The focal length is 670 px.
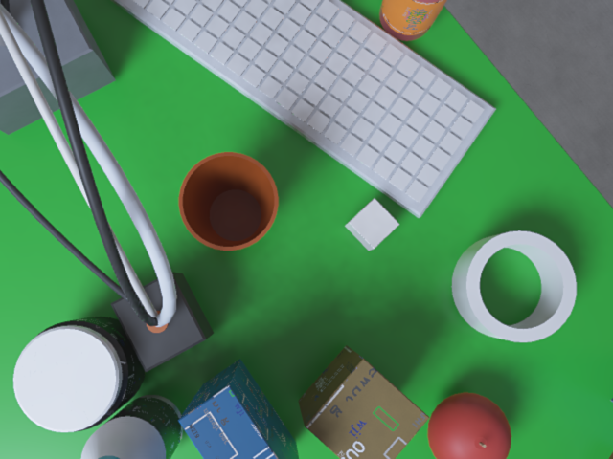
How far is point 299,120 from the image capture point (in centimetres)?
63.7

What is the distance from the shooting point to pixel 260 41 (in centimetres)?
63.9

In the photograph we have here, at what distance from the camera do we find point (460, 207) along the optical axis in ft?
2.141

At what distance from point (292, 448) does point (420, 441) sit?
0.134 meters

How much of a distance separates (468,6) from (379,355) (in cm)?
94.2

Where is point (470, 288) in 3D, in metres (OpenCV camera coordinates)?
(0.146, 0.052, 0.598)

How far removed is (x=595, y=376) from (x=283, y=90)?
40.5 cm

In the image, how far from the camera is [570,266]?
0.604m

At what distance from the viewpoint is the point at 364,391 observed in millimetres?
515

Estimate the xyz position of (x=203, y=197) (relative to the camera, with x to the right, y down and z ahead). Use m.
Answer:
(-0.093, -0.029, 0.596)

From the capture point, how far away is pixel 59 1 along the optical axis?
0.560m

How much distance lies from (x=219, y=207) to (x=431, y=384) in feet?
0.864

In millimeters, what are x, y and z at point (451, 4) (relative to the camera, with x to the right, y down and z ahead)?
(290, -452, 1341)

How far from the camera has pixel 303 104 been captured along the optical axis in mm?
635

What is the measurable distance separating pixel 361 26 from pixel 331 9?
3.3 centimetres

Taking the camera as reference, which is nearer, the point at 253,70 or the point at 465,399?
the point at 465,399

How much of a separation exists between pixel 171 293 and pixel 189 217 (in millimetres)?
102

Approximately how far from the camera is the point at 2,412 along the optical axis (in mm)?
612

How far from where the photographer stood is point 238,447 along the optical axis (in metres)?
0.454
